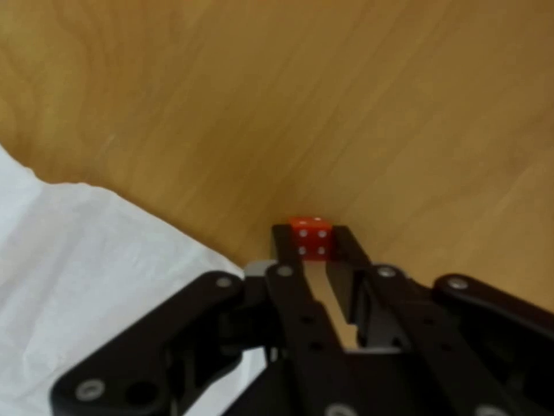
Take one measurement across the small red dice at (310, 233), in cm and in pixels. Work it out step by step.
Physical size ≈ 1.7 cm
Edge pixels: (310, 217), (312, 260)
Size in the image = sqrt((312 - 310)^2 + (260 - 217)^2) = 43 px
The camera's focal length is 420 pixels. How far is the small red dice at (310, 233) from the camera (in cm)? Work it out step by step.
Depth = focal length * physical size / size in the image = 420 * 1.7 / 43 = 16.6 cm
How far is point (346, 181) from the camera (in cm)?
17.5
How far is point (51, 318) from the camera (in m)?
0.178
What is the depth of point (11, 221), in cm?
16.7
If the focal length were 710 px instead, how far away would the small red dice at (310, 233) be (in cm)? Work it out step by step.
Depth = focal length * physical size / size in the image = 710 * 1.7 / 43 = 28.1 cm
